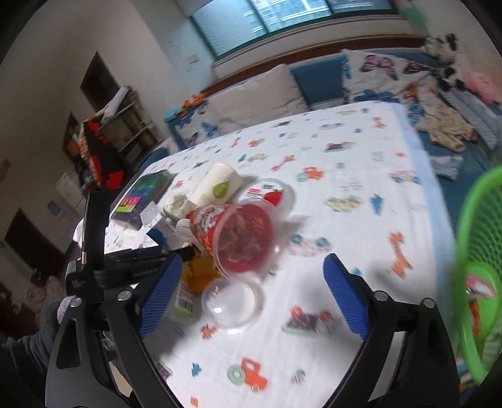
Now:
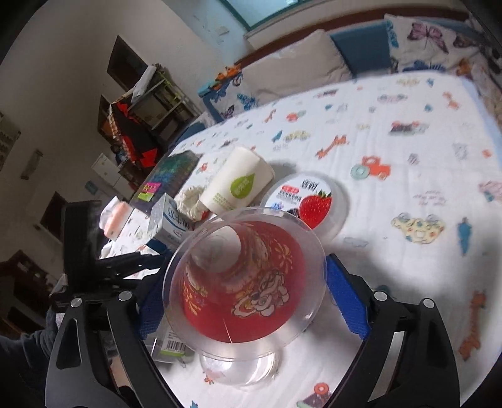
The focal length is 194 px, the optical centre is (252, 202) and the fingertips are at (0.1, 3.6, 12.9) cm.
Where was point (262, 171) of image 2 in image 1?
[234, 179]
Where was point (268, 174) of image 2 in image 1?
[238, 182]
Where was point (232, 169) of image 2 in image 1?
[213, 178]
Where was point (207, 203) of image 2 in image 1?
[195, 202]
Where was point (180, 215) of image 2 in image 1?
[168, 216]
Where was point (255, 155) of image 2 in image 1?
[230, 168]
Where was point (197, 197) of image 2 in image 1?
[182, 202]
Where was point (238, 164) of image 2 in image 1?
[218, 174]
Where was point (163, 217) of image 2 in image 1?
[159, 213]
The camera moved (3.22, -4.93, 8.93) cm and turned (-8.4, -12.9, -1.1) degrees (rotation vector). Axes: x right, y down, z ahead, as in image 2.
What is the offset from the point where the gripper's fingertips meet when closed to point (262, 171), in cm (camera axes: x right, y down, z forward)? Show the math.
Same point in image 1: (234, 179)
Lens distortion: small
With the camera's turn undone = (234, 179) rotated by (8.4, 12.9, 1.1) degrees = (279, 149)
Disparity in y = 149 - 171 = -22 px
Pixels from centre = 149 - 202 = -53 px
Depth = (focal length × move down - pixels from centre × move ahead) / disparity = (194 × (-4.93) - (-53) × 8.93) / (-22) = (-956.42 - (-473.29)) / (-22) = -483.13 / (-22) = 22.0 cm
Right of the camera = (x - centre x) × depth / focal length = (262 - 252) × 22.0 / 194 = 1.1 cm
Down from the camera = (y - centre y) × depth / focal length = (171 - 202) × 22.0 / 194 = -3.5 cm
From the fingertips = (right, down, depth) - fingertips = (1.1, -3.5, 22.0) - (0.1, 3.6, 12.9) = (1.0, -7.1, 9.1) cm
If I closed now, would that point be between the fingertips? no
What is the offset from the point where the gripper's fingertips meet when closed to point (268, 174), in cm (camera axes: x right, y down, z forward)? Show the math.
Same point in image 1: (238, 182)
Lens distortion: small
With the camera's turn undone = (238, 182) rotated by (8.4, 12.9, 1.1) degrees = (283, 152)
Disparity in y = 152 - 174 = -22 px
Pixels from centre = 152 - 202 = -50 px
Depth = (focal length × move down - pixels from centre × move ahead) / disparity = (194 × (-4.93) - (-50) × 8.93) / (-22) = (-956.42 - (-446.5)) / (-22) = -509.92 / (-22) = 23.2 cm
Right of the camera = (x - centre x) × depth / focal length = (268 - 252) × 23.2 / 194 = 1.9 cm
Down from the camera = (y - centre y) × depth / focal length = (174 - 202) × 23.2 / 194 = -3.3 cm
From the fingertips = (right, down, depth) - fingertips = (1.9, -3.3, 23.2) - (0.1, 3.6, 12.9) = (1.8, -6.9, 10.3) cm
If I closed now, would that point be between the fingertips? no
